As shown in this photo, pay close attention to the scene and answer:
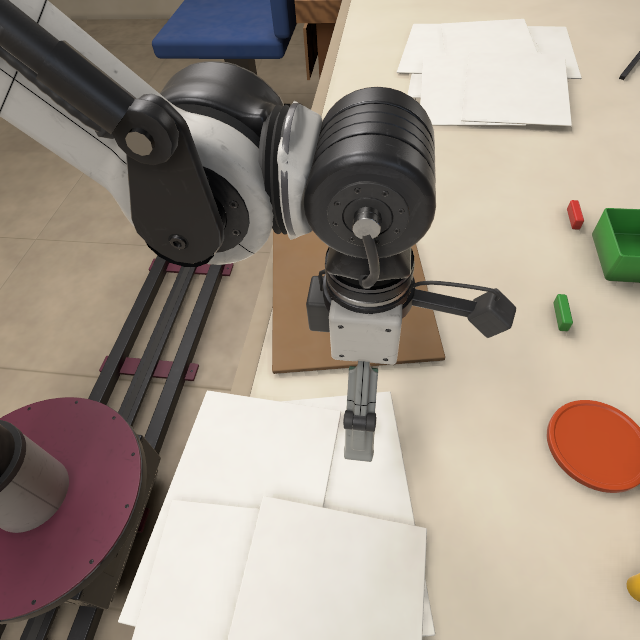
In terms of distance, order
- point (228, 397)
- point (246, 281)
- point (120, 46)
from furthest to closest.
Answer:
point (120, 46) > point (246, 281) > point (228, 397)

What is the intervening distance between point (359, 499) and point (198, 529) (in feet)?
0.55

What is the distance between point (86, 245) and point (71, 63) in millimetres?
1937

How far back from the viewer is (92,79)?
18.0 cm

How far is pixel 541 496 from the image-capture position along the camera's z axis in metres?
0.50

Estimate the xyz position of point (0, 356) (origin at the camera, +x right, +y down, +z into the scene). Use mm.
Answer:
(-1066, 122, 1594)

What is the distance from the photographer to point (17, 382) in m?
1.53

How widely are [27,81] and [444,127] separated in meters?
0.84

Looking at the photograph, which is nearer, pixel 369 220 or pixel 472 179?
pixel 369 220

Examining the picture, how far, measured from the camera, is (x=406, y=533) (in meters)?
0.48

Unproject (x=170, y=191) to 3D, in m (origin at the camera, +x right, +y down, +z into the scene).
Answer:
(-0.072, -0.062, 0.231)

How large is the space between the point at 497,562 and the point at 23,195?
238.5 cm

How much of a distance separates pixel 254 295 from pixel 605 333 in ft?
4.06

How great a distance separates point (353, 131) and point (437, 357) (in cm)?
40.2

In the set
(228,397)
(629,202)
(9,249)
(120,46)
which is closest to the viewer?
(228,397)

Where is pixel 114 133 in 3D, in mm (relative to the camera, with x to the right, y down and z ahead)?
(-84, -76, 195)

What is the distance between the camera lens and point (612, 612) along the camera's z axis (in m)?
0.43

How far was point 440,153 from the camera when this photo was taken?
2.886 feet

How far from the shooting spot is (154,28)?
320.6 cm

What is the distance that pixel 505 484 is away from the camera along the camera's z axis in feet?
1.67

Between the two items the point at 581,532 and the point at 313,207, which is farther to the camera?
the point at 581,532

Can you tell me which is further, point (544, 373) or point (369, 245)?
point (544, 373)

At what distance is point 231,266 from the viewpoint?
1.77 m
